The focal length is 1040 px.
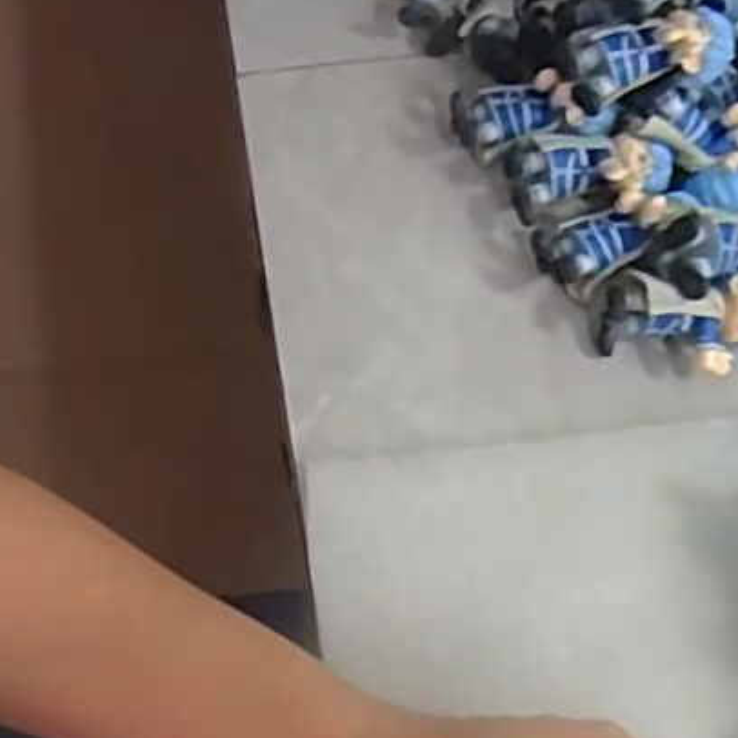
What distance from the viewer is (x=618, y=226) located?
38.5 cm

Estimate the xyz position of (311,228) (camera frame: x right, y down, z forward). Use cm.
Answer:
(-2.2, -5.4, 39.3)

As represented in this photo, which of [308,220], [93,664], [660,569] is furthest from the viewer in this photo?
[308,220]

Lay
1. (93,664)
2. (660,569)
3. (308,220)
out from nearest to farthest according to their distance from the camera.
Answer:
(93,664), (660,569), (308,220)

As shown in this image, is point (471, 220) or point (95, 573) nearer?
point (95, 573)

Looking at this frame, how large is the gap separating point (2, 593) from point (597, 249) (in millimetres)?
234

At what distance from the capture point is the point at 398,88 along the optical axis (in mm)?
429

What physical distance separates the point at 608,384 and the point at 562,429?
0.027 m

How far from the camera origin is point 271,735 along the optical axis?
0.282 meters

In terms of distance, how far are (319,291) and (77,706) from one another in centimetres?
16.4

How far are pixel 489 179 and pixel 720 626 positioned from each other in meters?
0.186

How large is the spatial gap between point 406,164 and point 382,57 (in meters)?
0.054

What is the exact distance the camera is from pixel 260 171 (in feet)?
1.318

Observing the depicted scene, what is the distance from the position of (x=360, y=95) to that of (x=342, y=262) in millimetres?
80

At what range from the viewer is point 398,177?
0.410 meters

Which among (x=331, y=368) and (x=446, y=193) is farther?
(x=446, y=193)

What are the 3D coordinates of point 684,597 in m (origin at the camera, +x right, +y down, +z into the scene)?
(0.106, 0.077, 0.355)

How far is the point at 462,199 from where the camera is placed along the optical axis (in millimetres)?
410

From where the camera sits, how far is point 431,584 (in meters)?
0.351

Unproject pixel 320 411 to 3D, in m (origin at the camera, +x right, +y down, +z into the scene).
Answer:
(-0.017, 0.015, 0.368)

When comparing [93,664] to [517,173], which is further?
[517,173]

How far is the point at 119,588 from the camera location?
31.2cm

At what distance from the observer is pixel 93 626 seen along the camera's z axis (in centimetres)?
30.4
